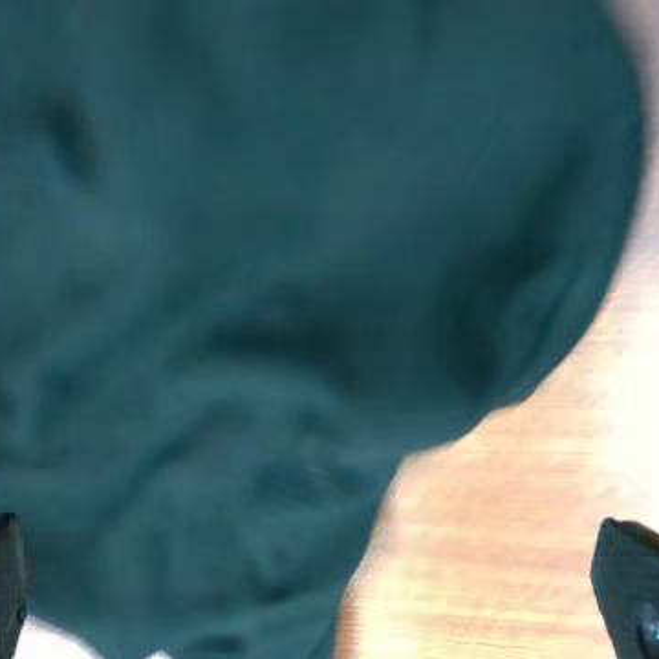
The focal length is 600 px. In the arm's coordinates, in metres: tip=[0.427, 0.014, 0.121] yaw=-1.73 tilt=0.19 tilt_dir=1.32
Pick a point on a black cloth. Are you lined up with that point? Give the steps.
Black cloth: at (180, 246)
Going straight down, the gripper lands at: (396, 284)
Gap right in the image ~ -0.081 m
Gap up in the image ~ 0.009 m
Image right, in the arm's axes = (cos(yaw), sin(yaw)) = (cos(-1.73), sin(-1.73)) = (-0.159, -0.987)
Image up, in the arm's axes = (-sin(yaw), cos(yaw)) = (0.987, -0.159)
Move = gap right * image right + gap up * image up = -0.081 * (-0.159, -0.987) + 0.009 * (0.987, -0.159) = (0.022, 0.079) m
New position = tip + move = (0.427, 0.014) + (0.022, 0.079) = (0.449, 0.093) m
Length of the move = sqrt(0.022**2 + 0.079**2) = 0.082 m
Lined up (within 0.02 m)? 0.082 >= 0.02, so no
